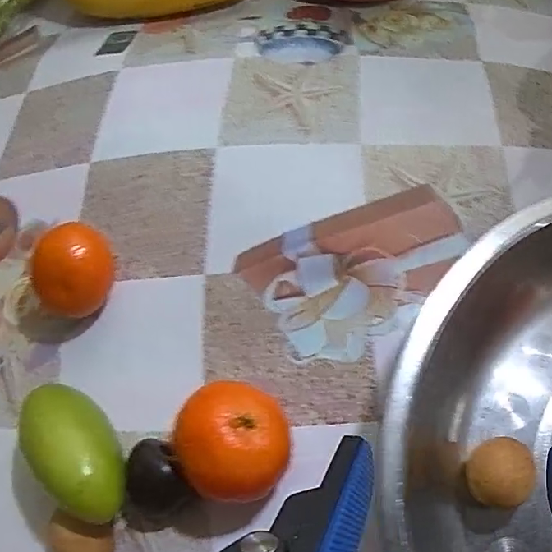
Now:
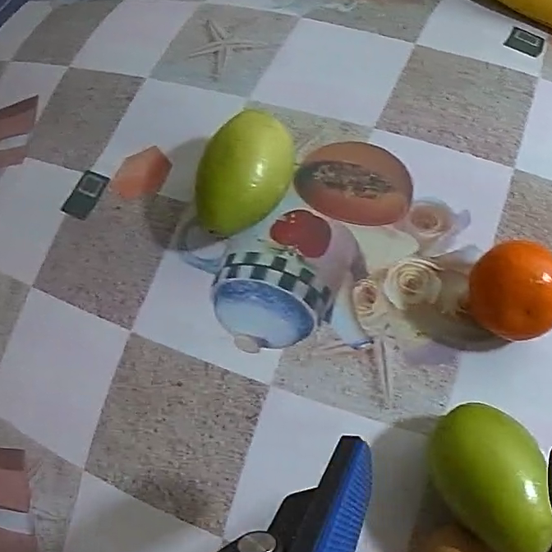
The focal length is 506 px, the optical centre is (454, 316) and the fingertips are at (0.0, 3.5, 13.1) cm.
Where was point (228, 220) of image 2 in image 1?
out of view
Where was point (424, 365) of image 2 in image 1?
[36, 368]
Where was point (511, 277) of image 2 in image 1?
[44, 261]
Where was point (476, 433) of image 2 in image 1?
[32, 416]
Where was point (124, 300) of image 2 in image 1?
out of view
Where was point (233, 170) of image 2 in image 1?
out of view
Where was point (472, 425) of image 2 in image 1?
[29, 403]
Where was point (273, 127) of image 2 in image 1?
out of view
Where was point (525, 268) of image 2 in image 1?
[56, 248]
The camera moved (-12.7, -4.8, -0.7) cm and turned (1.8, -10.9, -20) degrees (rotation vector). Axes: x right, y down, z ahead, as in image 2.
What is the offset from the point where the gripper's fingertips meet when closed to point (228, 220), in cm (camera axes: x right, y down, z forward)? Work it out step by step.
Match in image 1: out of view, so can't triangulate
Estimated depth ≈ 17.4 cm
Right of the camera ≈ -8.5 cm
Down from the camera ≈ -3.6 cm
Offset = (right, down, depth) − fingertips = (-8.5, -3.6, 17.4) − (0.0, 3.5, 13.1) = (-8.5, -7.1, 4.3) cm
Between the fingers? no
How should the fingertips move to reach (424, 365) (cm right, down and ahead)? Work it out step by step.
Match in image 1: (36, 368)
Lens distortion: too large to triangulate
Estimated depth ≈ 19.2 cm
Right of the camera = (x − centre x) × depth / focal length = (424 − 454) × 19.2 / 506 = -1.1 cm
Down from the camera = (y − centre y) × depth / focal length = (365 − 316) × 19.2 / 506 = 1.9 cm
Offset = (right, down, depth) − fingertips = (-1.1, 1.9, 19.2) − (0.0, 3.5, 13.1) = (-1.1, -1.6, 6.1) cm
Between the fingers? no
